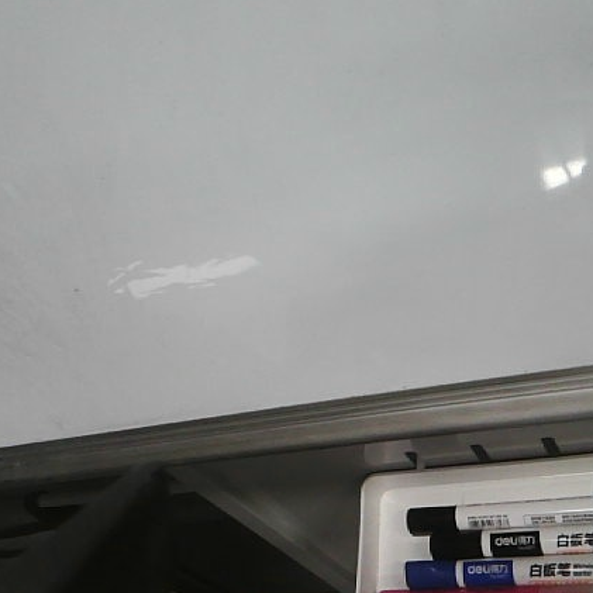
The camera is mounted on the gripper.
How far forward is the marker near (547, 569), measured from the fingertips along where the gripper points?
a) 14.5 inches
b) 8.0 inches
b
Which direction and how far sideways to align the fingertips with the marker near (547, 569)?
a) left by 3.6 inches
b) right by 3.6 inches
b
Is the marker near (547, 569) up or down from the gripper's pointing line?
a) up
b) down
b
